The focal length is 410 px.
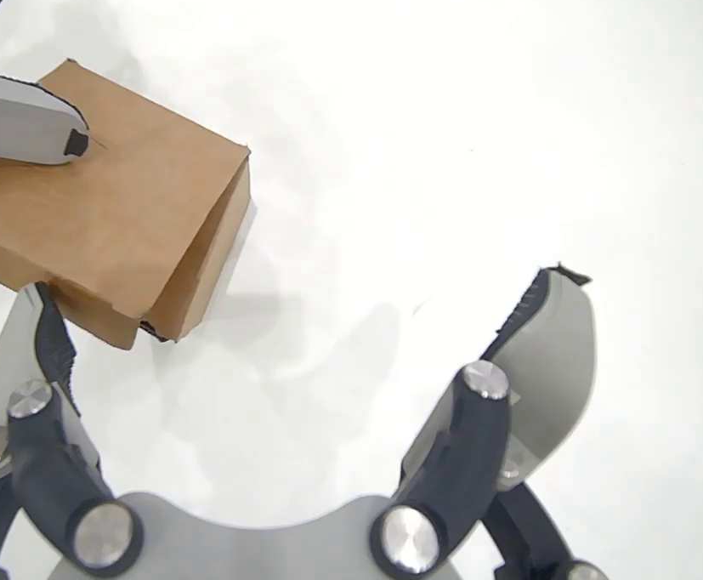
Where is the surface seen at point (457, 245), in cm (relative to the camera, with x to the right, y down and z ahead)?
(6.0, -2.6, 25.7)

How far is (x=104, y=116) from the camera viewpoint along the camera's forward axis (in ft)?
0.414

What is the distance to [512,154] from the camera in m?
0.264

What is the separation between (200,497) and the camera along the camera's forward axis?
0.227 metres

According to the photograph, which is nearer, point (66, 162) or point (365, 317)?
point (66, 162)

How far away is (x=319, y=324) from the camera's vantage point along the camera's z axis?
0.239m

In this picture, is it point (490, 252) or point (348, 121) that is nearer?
point (348, 121)

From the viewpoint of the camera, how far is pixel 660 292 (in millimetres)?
291

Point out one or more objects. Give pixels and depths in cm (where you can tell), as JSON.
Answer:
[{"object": "carton", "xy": [82, 208], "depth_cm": 10.9}, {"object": "little open", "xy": [185, 285]}]

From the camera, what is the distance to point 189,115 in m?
0.216

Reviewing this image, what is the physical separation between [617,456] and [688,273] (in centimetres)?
12.6

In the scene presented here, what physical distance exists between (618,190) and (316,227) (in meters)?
0.196

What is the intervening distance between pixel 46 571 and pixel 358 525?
0.845 feet

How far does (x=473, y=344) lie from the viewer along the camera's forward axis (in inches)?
10.30

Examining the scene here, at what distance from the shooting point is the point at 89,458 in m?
0.071

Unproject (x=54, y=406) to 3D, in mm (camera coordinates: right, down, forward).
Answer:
(-59, 24, 72)

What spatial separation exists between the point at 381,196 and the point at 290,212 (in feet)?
0.180

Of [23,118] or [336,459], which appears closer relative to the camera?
[23,118]
